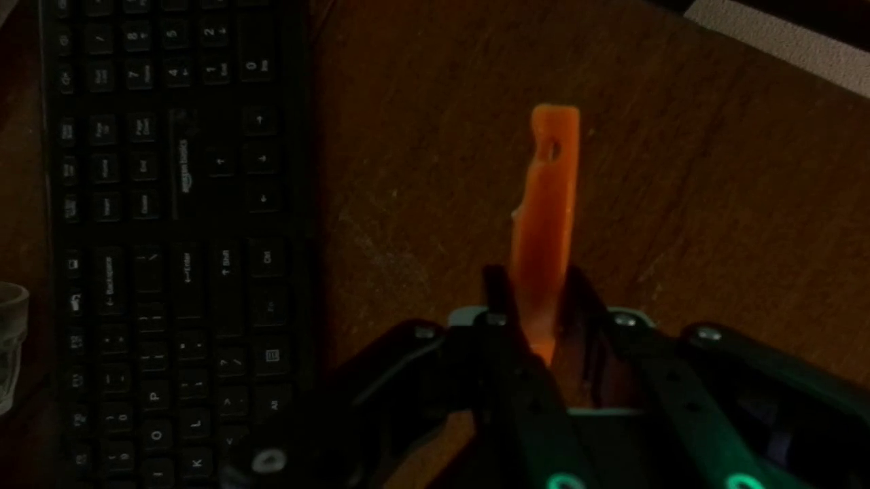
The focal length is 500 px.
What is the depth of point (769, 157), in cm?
23.8
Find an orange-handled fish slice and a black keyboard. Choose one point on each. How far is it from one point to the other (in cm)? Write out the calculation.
Orange-handled fish slice: pixel (545, 212), depth: about 15.2 cm
Black keyboard: pixel (179, 167), depth: about 24.7 cm
Gap across the image: about 16.3 cm
Depth gap = 24.7 - 15.2 = 9.5 cm
Straight-line distance = sqrt(gap across the image^2 + depth gap^2) = sqrt(16.3^2 + 9.5^2) = 18.9 cm
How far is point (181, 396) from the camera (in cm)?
24.2
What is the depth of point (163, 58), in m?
0.249
